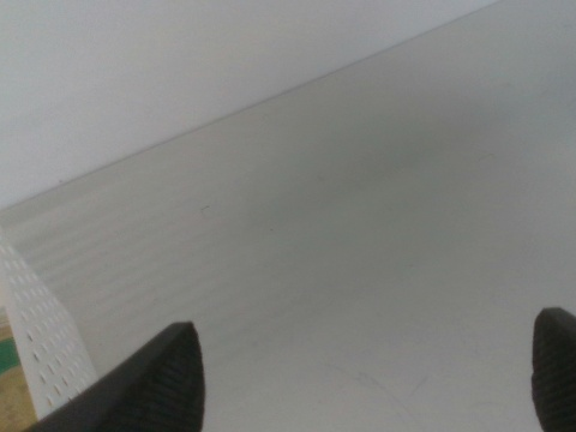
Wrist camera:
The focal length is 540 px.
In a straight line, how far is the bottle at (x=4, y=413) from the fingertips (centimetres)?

The bottle at (x=4, y=413) is 31 cm away.

